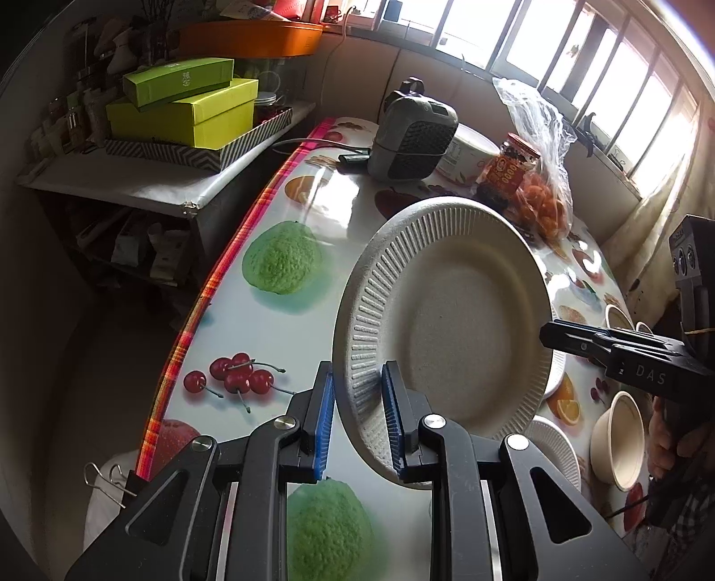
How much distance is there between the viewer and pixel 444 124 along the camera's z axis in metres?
0.289

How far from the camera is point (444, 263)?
0.146 metres

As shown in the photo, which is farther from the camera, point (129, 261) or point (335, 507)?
point (129, 261)

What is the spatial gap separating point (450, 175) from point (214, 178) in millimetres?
379

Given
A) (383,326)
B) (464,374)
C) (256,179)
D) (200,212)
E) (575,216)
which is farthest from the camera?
(575,216)

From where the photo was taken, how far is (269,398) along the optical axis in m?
0.181

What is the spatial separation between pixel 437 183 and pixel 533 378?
0.359m

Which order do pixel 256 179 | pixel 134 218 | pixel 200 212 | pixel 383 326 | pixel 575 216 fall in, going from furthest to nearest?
pixel 575 216 → pixel 134 218 → pixel 256 179 → pixel 200 212 → pixel 383 326

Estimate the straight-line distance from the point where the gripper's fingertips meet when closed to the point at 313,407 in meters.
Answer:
0.046

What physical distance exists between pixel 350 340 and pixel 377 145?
29.5cm

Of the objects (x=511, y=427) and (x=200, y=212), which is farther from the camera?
(x=200, y=212)

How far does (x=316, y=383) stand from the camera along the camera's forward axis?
10.2cm

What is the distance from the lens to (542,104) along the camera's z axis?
32.9 cm

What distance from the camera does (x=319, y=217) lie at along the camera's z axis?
29.2 cm

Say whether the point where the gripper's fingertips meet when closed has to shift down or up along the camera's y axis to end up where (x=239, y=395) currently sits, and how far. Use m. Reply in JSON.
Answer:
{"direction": "down", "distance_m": 0.033}

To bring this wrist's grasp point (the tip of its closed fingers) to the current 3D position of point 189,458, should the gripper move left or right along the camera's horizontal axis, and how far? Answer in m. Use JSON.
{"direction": "left", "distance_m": 0.046}

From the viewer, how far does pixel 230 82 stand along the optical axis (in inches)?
11.50

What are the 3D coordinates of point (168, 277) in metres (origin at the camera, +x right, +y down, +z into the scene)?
(-0.378, -0.045, 0.462)

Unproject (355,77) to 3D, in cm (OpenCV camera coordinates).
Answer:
(0.0, -52.4, 49.1)

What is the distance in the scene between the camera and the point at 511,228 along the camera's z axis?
152 mm

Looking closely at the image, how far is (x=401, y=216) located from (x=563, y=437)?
262 millimetres

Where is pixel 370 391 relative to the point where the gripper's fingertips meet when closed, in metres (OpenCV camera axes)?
(0.007, 0.005, -0.015)

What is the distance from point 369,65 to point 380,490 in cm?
74.4

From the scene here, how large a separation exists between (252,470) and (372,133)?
0.553 meters

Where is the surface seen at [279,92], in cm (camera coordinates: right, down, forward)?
(-16.1, -44.0, 44.4)

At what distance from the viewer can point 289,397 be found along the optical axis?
0.185 metres
